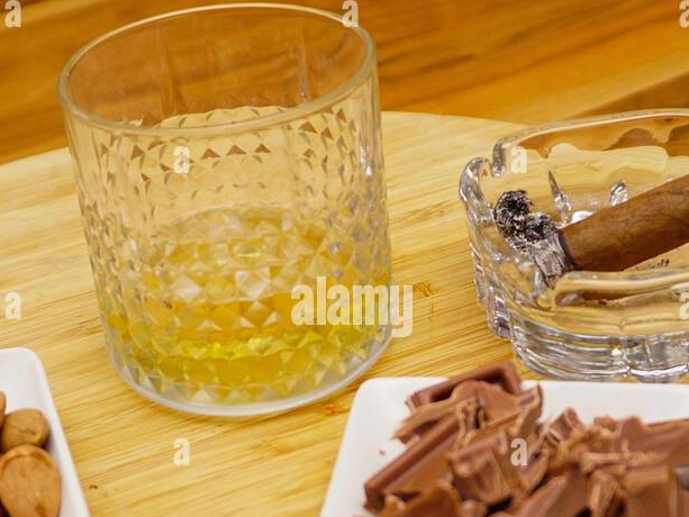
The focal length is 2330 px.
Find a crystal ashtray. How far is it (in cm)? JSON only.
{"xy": [663, 290], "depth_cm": 59.4}
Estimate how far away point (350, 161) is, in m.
0.600
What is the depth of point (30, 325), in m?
0.658
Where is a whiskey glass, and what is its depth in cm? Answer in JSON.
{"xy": [230, 202], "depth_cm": 62.0}
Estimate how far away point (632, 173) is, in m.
0.658
